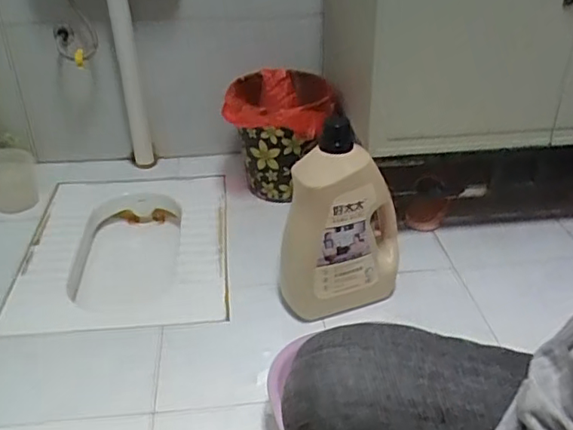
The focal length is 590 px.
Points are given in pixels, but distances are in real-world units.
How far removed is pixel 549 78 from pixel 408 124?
0.271 m

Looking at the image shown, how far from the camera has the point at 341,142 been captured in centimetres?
95.3

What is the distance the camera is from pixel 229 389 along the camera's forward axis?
98.1cm

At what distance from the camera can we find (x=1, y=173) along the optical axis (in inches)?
52.37

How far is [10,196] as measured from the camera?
135.2 cm

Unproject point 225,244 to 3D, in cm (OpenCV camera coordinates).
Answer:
(-12.8, 6.2, 122.4)

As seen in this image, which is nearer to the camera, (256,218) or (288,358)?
(288,358)

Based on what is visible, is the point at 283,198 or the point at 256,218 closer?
the point at 256,218

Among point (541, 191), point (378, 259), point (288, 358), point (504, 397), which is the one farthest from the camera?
point (541, 191)

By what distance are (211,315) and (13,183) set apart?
1.894ft

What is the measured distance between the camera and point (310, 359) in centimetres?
39.6

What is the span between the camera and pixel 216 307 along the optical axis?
1193mm

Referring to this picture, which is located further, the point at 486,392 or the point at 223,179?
the point at 223,179

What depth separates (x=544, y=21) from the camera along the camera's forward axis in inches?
39.71

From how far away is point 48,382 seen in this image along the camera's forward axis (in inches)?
39.50

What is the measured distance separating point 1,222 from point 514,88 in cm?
111.2

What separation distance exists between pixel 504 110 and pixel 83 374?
0.906m

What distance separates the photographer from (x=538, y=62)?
3.479ft

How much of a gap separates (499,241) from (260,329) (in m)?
0.586

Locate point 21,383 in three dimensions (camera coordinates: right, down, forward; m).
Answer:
(-0.448, 0.285, 0.992)

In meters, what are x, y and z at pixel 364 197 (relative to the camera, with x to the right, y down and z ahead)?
(0.131, -0.030, 0.982)

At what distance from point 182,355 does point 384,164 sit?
0.530 m

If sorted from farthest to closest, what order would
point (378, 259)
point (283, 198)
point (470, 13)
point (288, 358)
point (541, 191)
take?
point (283, 198)
point (541, 191)
point (378, 259)
point (470, 13)
point (288, 358)
